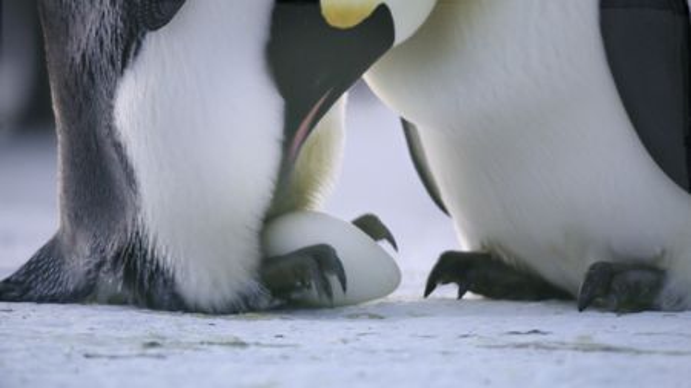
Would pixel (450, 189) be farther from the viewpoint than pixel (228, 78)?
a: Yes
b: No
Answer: a: Yes
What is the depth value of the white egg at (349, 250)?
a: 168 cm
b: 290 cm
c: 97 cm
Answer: a: 168 cm
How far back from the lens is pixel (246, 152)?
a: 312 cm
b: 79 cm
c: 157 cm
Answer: c: 157 cm
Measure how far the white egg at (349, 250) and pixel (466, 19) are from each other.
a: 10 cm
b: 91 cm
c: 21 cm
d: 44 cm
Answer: c: 21 cm
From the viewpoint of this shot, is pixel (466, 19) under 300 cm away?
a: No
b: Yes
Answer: b: Yes
